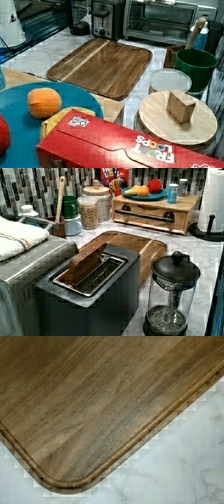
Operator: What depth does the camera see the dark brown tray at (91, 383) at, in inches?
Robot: 17.7 inches.
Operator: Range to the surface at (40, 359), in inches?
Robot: 17.6 inches.
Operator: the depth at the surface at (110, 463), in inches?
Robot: 17.8 inches.
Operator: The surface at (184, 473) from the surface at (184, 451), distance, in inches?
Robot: 1.0 inches.
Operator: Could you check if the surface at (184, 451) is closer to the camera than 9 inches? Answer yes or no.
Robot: No.
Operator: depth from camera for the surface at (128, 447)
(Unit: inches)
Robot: 17.8 inches.
